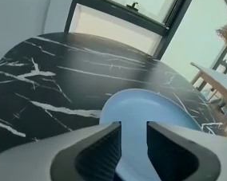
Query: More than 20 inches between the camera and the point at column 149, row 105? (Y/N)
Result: N.
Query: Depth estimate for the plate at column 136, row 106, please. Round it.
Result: 12 inches.
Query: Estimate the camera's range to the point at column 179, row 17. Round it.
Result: 35 inches.
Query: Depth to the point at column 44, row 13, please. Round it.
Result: 18 inches.
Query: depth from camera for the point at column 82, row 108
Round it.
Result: 10 inches.
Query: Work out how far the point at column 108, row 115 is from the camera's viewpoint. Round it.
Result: 9 inches.
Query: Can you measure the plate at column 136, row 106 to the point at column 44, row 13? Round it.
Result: 22 inches.
